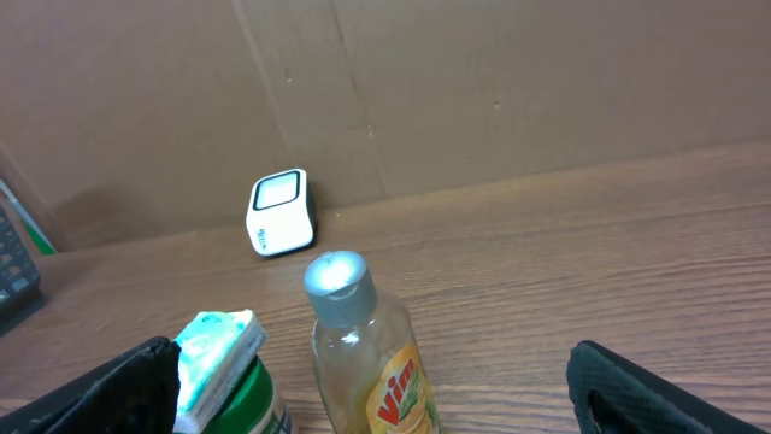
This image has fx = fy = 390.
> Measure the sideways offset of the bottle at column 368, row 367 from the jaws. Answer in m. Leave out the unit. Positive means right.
-0.007
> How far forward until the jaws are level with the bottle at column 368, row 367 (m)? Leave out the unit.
0.067
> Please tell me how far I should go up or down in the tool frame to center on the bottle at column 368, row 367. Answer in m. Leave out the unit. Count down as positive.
0.072
